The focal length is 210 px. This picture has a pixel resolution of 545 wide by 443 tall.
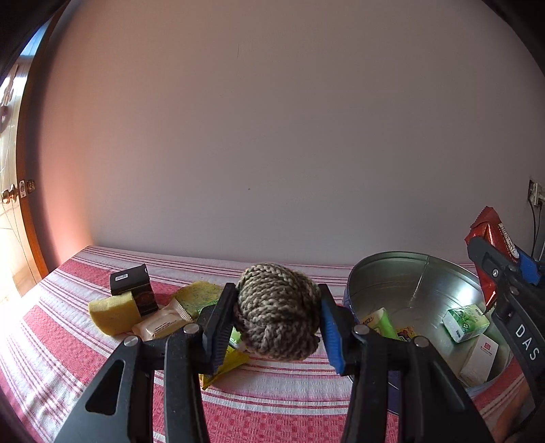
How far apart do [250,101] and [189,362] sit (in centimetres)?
34.6

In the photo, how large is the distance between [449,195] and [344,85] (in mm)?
300

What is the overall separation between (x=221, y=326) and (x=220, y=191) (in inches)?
12.19

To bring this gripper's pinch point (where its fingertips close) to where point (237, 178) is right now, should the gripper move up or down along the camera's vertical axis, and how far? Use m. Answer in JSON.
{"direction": "up", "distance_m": 0.128}

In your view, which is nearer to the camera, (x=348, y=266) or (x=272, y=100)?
(x=272, y=100)

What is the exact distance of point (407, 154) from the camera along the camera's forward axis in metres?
0.300

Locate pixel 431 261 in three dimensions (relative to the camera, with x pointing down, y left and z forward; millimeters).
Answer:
(48, -261, 278)

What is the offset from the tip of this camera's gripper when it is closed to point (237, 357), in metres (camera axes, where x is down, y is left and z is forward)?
(0.094, 0.039, 0.057)

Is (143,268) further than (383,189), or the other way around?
(383,189)

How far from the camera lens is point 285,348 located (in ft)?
0.256

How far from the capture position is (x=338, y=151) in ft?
1.027

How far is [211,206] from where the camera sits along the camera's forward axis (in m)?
0.370

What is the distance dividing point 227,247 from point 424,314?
1.218 feet

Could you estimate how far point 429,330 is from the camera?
215mm

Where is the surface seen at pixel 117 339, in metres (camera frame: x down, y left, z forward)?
(0.140, 0.208, 0.191)

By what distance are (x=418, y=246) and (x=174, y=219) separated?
0.507 metres

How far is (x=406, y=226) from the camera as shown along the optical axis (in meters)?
0.354

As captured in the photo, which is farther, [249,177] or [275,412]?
[249,177]

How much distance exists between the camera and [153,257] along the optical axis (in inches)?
15.57

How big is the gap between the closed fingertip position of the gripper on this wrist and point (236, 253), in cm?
28.4

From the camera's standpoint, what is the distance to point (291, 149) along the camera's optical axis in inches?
12.56

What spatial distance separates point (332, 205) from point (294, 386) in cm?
28.3

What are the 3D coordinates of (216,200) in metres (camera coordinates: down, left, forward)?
(-0.057, 0.106, 0.366)

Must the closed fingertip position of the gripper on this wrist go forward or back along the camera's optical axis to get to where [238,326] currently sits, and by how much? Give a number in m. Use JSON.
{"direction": "back", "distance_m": 0.041}

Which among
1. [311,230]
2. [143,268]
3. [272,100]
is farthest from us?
[311,230]

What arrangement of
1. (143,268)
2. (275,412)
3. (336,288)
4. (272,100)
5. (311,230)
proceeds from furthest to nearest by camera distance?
(311,230), (336,288), (272,100), (143,268), (275,412)

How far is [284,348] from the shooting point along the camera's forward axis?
0.078m
